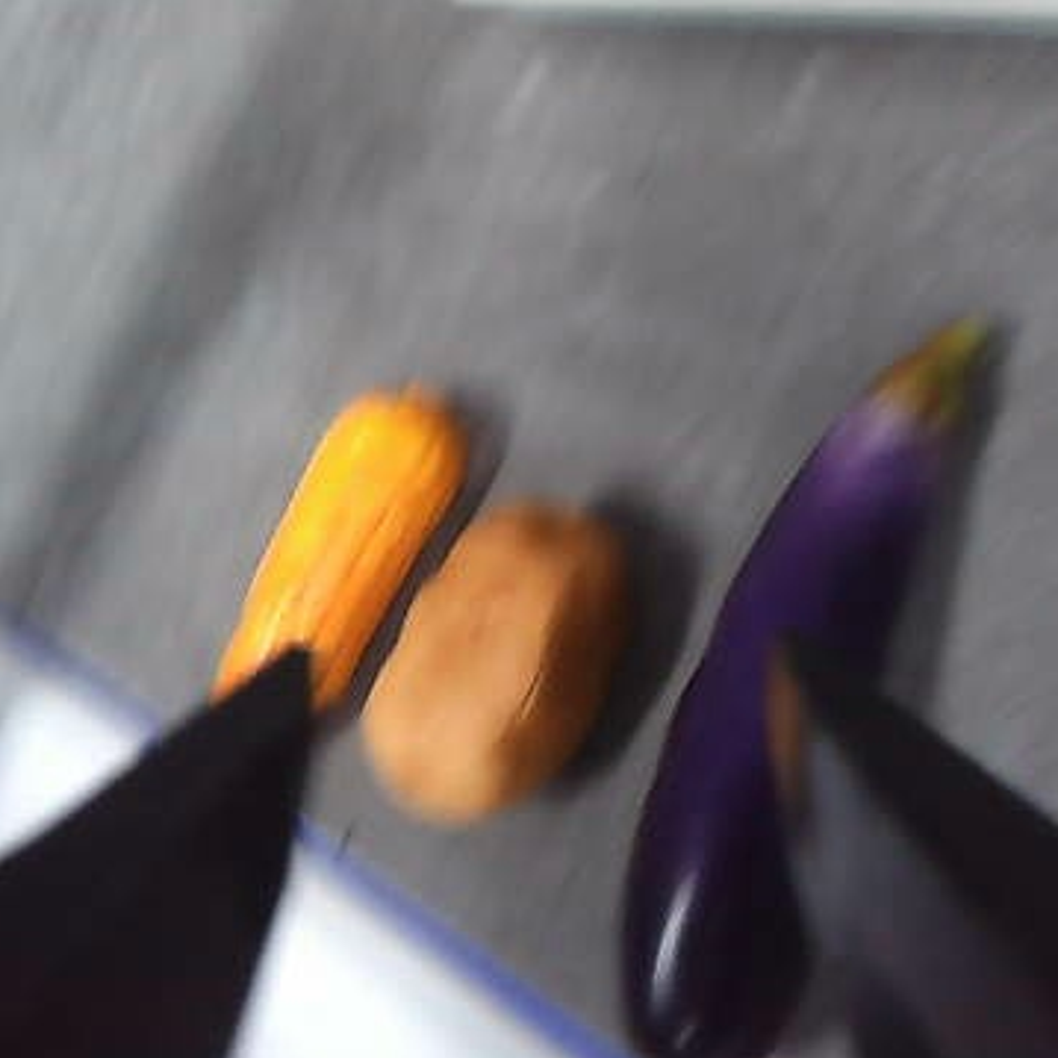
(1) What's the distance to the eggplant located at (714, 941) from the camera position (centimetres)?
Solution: 29.8 centimetres
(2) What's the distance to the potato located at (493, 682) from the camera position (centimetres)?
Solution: 35.0 centimetres
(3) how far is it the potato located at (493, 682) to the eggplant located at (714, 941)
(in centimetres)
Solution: 8.6 centimetres
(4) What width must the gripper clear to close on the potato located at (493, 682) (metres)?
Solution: 0.057 metres
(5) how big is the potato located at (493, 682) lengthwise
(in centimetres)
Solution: 9.2 centimetres
